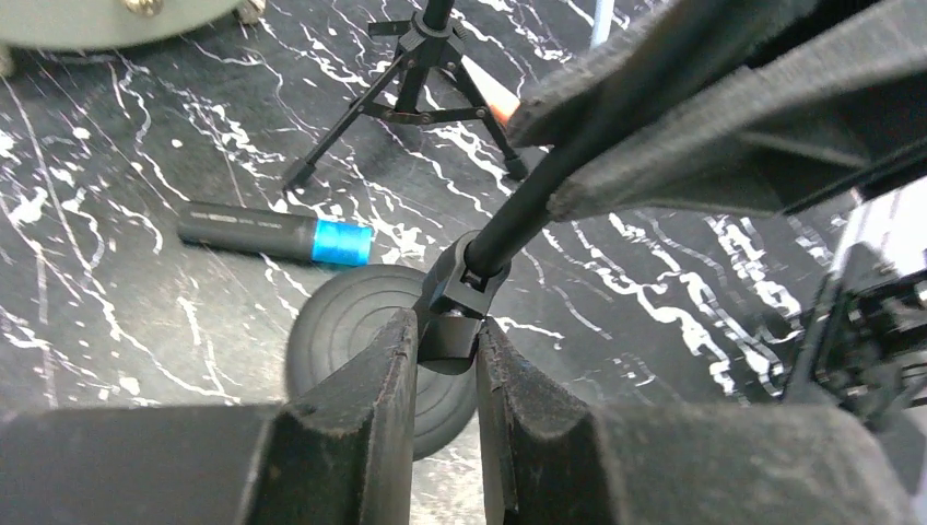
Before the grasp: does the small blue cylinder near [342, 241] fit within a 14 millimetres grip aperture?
no

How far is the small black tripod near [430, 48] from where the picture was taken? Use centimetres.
~27.6 centimetres

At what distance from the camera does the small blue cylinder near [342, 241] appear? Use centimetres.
~27.6 centimetres

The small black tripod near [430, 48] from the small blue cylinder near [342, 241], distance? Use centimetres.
~12.4 centimetres

